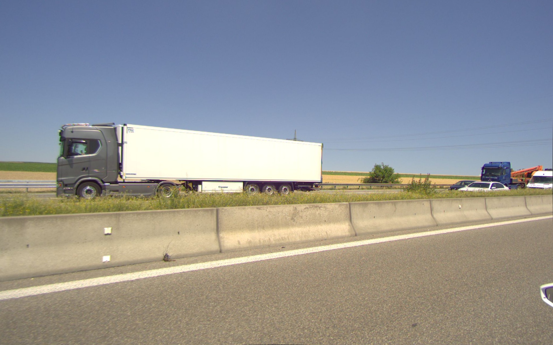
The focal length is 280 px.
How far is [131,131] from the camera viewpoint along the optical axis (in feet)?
50.8

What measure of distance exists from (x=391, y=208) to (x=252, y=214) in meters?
4.41

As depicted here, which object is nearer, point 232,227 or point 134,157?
point 232,227

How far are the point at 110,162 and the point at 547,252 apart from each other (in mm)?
17209

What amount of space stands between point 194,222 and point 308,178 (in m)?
16.5

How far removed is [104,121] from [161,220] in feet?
41.9

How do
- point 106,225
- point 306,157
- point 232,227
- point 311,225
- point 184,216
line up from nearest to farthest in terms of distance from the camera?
point 106,225
point 184,216
point 232,227
point 311,225
point 306,157

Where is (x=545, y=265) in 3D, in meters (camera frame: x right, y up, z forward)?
(4.66, -1.52, 4.95)

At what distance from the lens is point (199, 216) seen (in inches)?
209

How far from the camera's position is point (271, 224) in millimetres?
6114

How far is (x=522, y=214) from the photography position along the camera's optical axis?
11.6m

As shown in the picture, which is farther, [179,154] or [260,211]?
[179,154]

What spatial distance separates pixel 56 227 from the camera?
422 cm

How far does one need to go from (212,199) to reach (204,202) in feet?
0.57

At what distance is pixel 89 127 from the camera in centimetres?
1454

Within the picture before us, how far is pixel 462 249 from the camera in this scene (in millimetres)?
5974

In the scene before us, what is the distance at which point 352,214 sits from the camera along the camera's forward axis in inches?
289

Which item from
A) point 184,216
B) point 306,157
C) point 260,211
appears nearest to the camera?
point 184,216

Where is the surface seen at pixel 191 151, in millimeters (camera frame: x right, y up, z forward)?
(-5188, 1335, 16992)

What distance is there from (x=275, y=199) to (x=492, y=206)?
9211mm

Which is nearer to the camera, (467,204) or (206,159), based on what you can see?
(467,204)

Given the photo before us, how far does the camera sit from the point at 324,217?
6.84 metres

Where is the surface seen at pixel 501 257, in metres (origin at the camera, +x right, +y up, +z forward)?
(4.19, -1.51, 5.35)
